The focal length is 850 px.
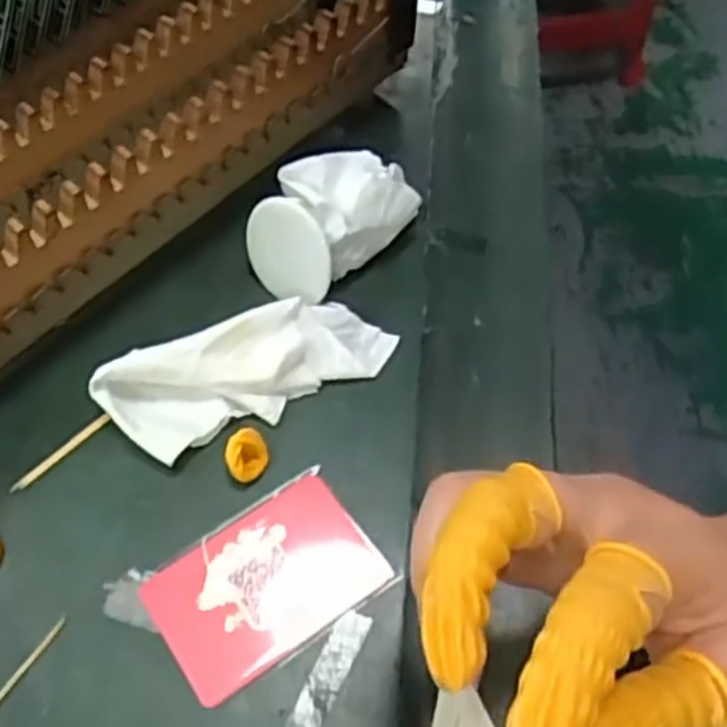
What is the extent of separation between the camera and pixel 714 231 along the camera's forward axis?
1.447 metres

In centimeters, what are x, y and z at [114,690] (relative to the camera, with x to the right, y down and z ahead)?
(-9.2, 12.0, 31.2)

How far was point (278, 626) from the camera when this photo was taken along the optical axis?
33.1 centimetres

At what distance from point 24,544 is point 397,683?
0.157 metres

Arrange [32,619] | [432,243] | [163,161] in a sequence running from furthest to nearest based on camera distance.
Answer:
[432,243] > [163,161] > [32,619]

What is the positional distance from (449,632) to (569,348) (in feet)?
3.706

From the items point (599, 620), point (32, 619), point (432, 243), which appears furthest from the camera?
point (432, 243)

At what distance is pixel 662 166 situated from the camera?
4.942ft

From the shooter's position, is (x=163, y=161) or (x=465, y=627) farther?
(x=163, y=161)

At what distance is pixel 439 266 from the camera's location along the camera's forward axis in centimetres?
43.9

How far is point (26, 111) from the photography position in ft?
1.187

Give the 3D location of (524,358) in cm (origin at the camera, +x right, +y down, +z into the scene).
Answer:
(7.6, -0.3, 42.0)

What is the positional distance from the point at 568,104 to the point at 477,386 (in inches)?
51.17

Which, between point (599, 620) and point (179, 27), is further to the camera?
point (179, 27)

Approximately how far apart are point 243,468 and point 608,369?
103.0 cm

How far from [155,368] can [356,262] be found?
4.43 inches

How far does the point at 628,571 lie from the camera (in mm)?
219

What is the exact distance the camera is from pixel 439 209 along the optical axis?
0.456 m

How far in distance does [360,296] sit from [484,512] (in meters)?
0.196

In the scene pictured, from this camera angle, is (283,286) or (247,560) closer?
(247,560)

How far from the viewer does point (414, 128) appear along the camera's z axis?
48.5 cm

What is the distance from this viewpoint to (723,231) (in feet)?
4.775

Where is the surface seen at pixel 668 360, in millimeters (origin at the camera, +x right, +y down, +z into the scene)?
(444, -8, 1315)
